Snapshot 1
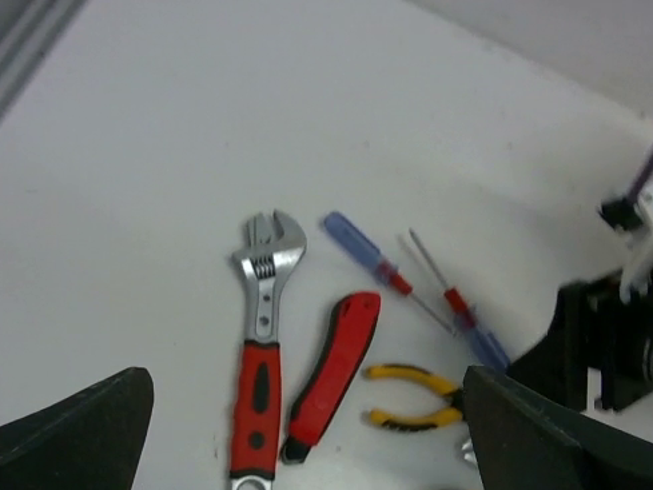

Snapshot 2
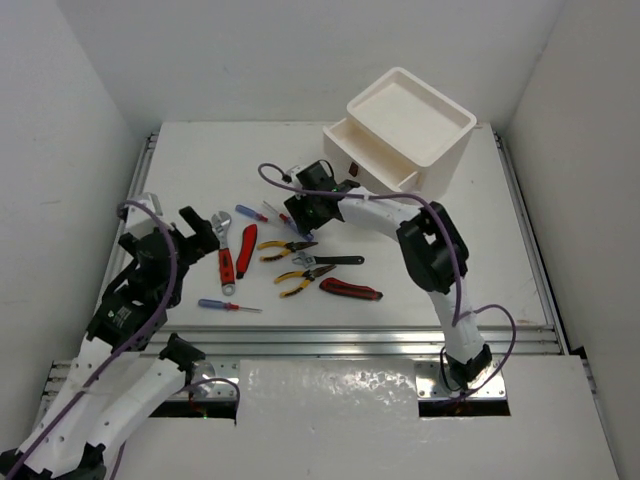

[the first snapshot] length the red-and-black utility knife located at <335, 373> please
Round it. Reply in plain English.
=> I'd put the red-and-black utility knife located at <335, 373> at 6 in.
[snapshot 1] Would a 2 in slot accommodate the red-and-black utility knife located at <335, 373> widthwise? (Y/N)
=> Y.
